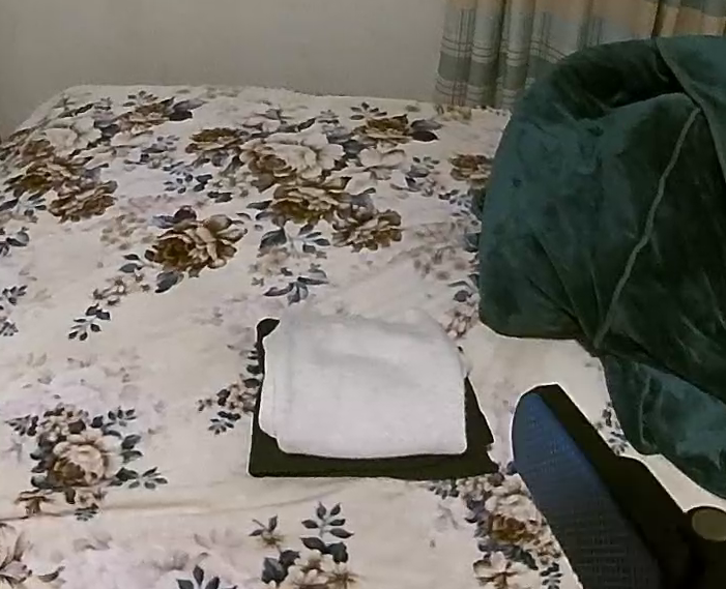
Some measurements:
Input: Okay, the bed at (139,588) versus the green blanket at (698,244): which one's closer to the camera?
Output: The bed is nearer.
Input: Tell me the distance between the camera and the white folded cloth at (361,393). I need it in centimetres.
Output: It's roughly 78.9 cm from the lens.
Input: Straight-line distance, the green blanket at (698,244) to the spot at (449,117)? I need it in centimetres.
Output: 75.8 cm or so.
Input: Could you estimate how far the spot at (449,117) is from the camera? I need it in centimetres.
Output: Approximately 150.8 cm.
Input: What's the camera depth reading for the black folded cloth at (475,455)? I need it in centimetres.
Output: 83.4 cm or so.
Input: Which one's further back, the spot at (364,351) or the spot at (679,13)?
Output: The more distant is the spot at (679,13).
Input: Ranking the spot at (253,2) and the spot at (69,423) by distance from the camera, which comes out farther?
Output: The spot at (253,2) is more distant.
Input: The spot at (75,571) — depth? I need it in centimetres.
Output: Approximately 64.4 cm.
